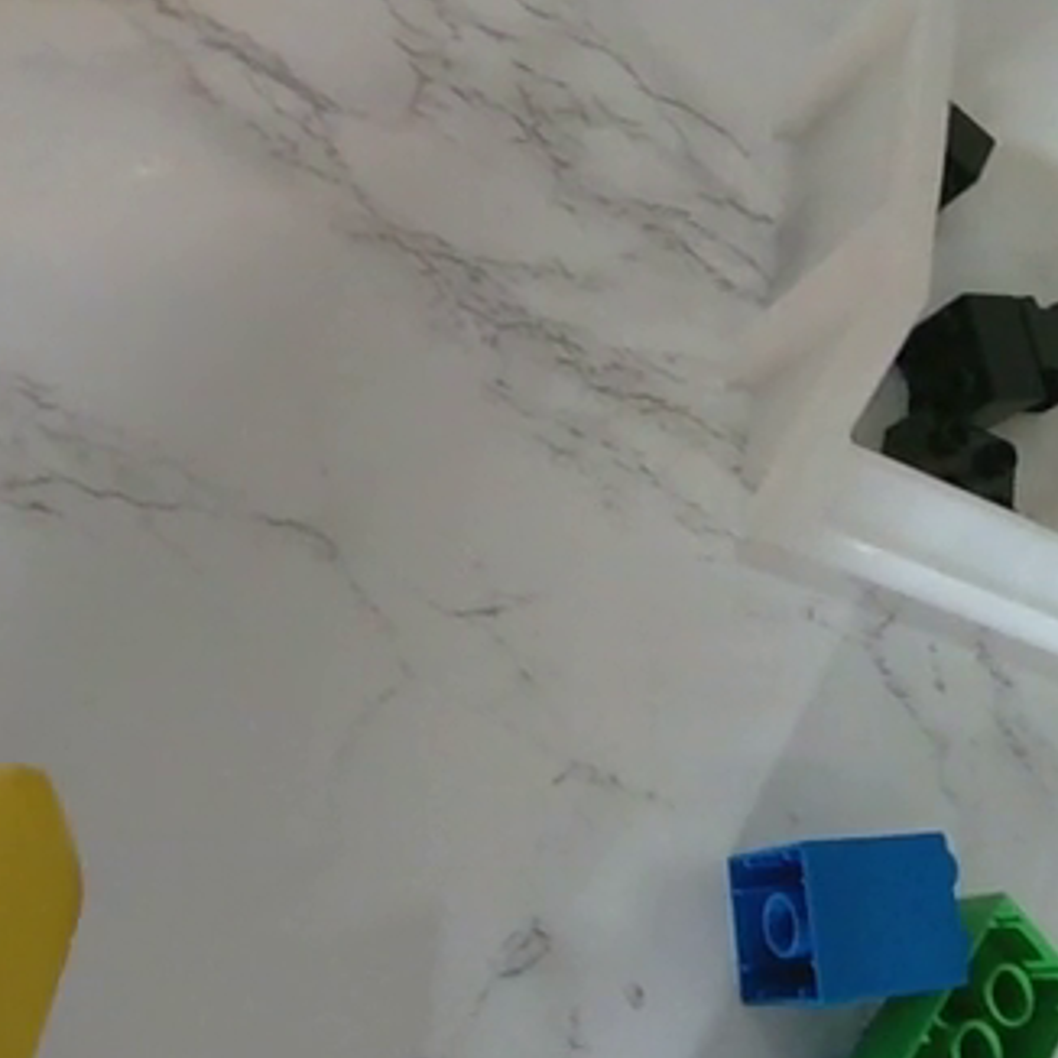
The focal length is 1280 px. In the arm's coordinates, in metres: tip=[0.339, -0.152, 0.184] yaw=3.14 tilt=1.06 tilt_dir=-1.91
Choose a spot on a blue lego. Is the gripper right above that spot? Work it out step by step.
Blue lego: at (842, 920)
Spot straight below the gripper: (234, 962)
Offset right in the image: about 0.112 m
Offset up in the image: about 0.011 m
Image right, in the arm's axes = (cos(yaw), sin(yaw)) = (cos(3.14), sin(3.14)) = (-1.000, 0.002)
Image up, in the arm's axes = (-sin(yaw), cos(yaw)) = (-0.002, -1.000)
Move = offset right * image right + offset up * image up = 0.112 * (-1.000, 0.002) + 0.011 * (-0.002, -1.000) = (-0.112, -0.011) m
Goal = tip + move = (0.339, -0.152) + (-0.112, -0.011) = (0.227, -0.163) m
Length of the move = sqrt((-0.112)^2 + (-0.011)^2) = 0.113 m
Lined up (within 0.02 m)? 0.113 >= 0.02, so no
